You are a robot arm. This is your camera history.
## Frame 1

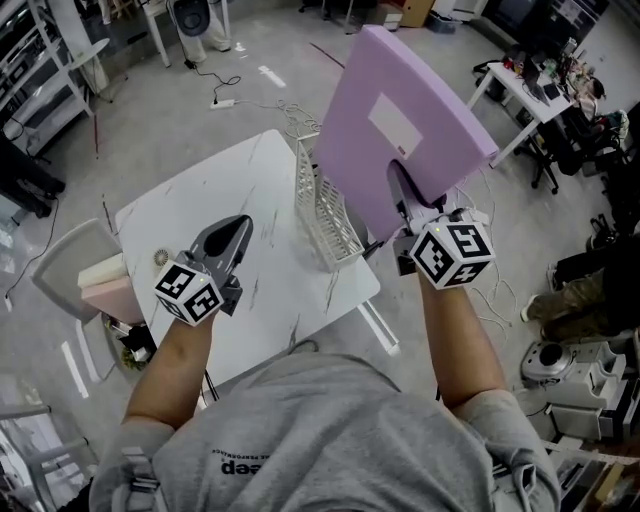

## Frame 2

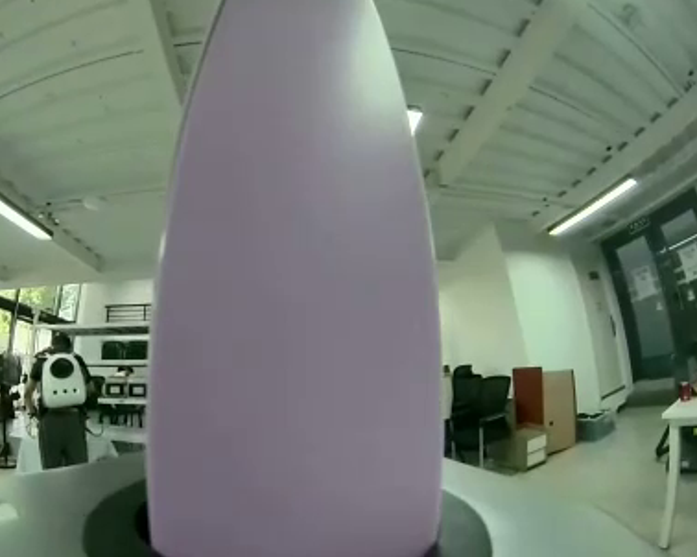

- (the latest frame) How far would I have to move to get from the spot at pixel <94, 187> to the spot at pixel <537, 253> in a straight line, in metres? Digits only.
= 5.14
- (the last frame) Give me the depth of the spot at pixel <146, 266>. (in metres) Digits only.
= 3.19
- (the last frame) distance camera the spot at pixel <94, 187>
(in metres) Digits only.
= 1.83
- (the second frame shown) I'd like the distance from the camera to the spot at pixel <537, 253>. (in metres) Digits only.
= 3.57
